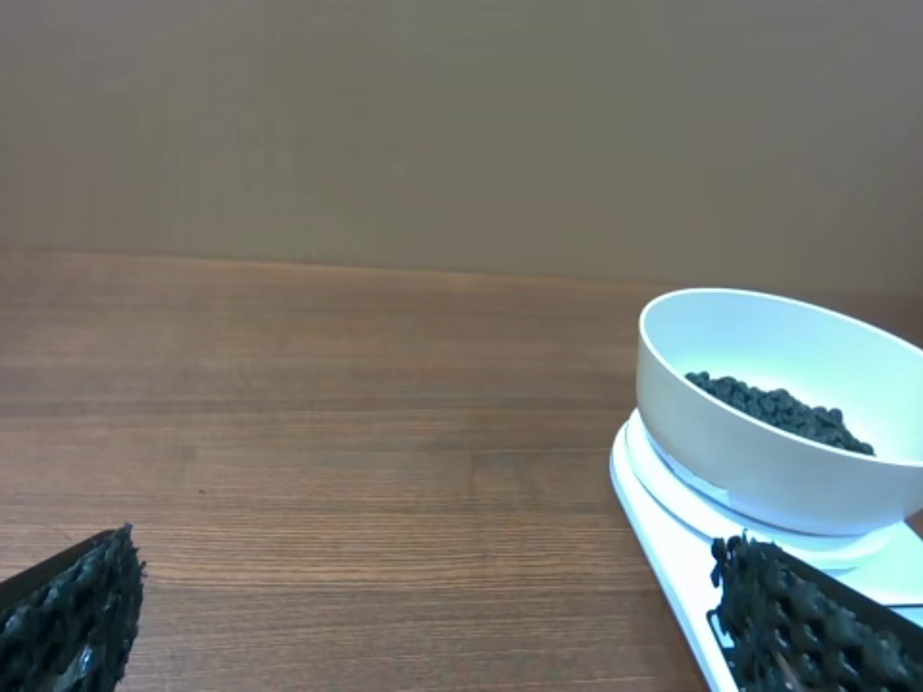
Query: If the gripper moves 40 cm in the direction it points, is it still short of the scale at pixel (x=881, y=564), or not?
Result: No
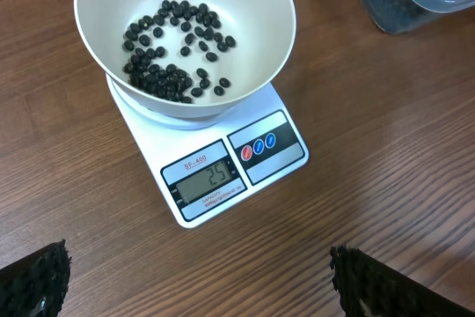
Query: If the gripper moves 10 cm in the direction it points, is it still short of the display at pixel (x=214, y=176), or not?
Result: Yes
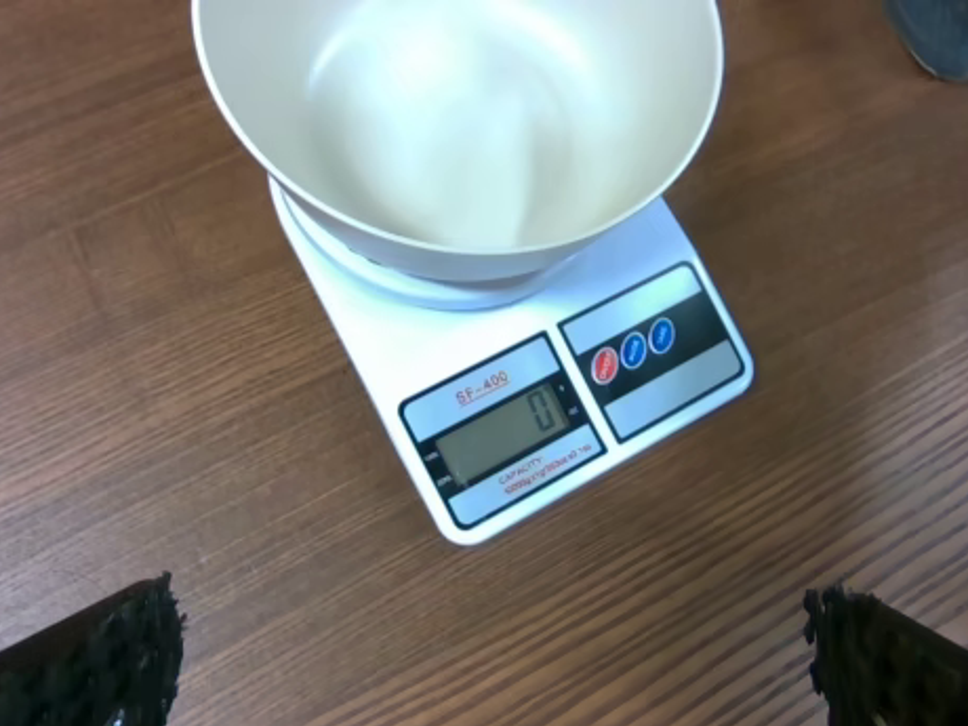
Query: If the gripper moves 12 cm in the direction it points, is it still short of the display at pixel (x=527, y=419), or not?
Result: Yes
